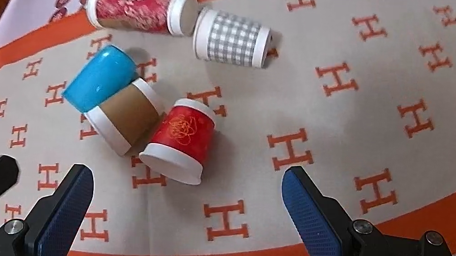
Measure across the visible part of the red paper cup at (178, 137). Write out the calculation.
Physical size ≈ 5.7 cm
Opposite edges: (156, 130), (208, 148)
Size in pixels = sqrt((208 - 156)^2 + (148 - 130)^2) = 55 px
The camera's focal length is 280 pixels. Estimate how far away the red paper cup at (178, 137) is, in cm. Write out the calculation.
Distance = focal length * physical size / size in pixels = 280 * 5.7 / 55 = 29.0 cm
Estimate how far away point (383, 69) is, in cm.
29.5
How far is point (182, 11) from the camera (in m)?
0.366
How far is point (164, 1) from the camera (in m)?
0.369
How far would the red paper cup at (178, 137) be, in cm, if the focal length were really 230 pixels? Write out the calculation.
Distance = focal length * physical size / size in pixels = 230 * 5.7 / 55 = 23.8 cm
